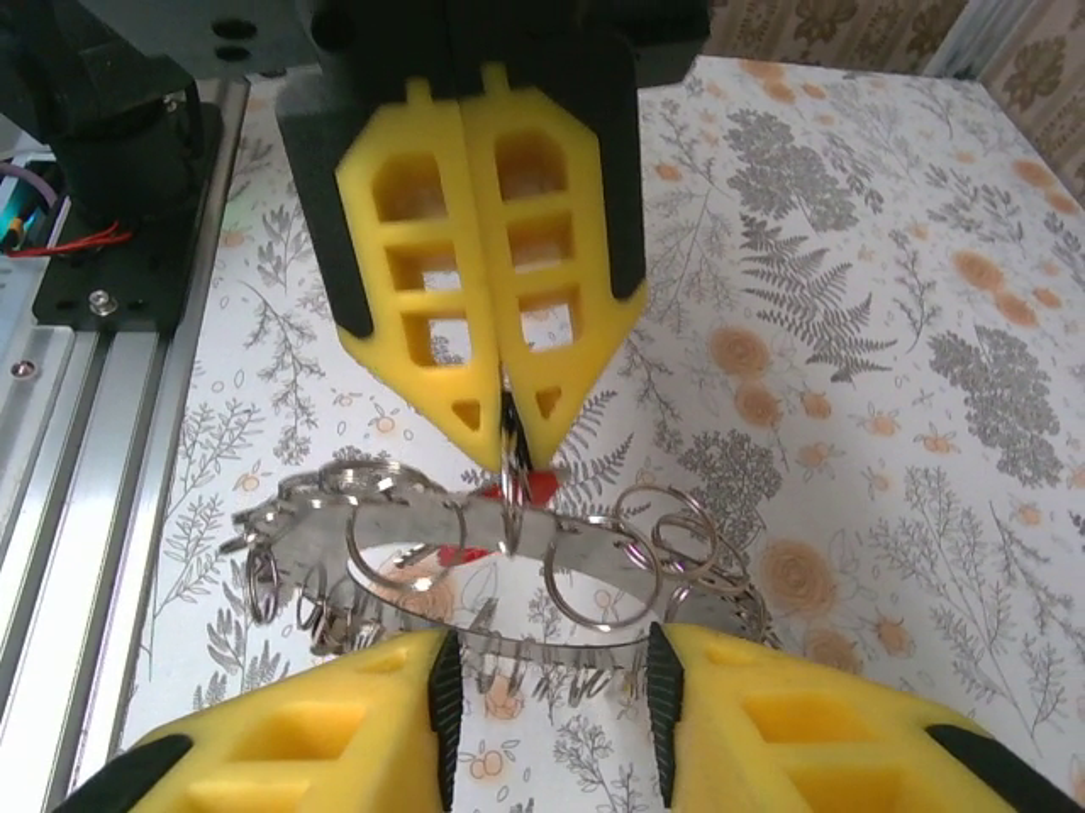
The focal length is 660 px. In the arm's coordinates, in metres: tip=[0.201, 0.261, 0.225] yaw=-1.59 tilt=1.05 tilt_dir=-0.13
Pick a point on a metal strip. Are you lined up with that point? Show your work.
Metal strip: pixel (119, 659)
Spot straight below the gripper: (457, 786)
Gap right in the image ≈ -0.143 m
Gap up in the image ≈ 0.046 m
Image right, in the arm's axes = (cos(yaw), sin(yaw)) = (cos(-1.59), sin(-1.59)) = (-0.019, -1.000)
Image up, in the arm's axes = (-sin(yaw), cos(yaw)) = (1.000, -0.019)
Move = gap right · image right + gap up · image up = -0.143 · (-0.019, -1.000) + 0.046 · (1.000, -0.019) = (0.049, 0.142) m
Target = tip + move = (0.201, 0.261) + (0.049, 0.142) = (0.250, 0.403) m
Distance to move = √(0.049² + 0.142²) = 0.150 m
Lined up (within 0.02 m)? 0.150 ≥ 0.02, so no
